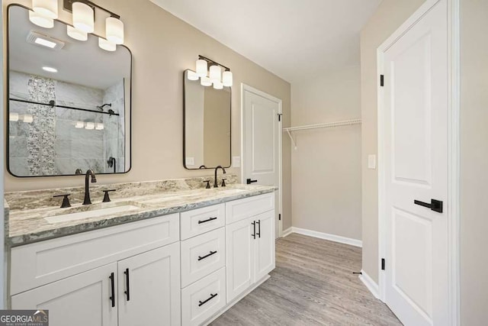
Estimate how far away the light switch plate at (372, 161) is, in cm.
204.5
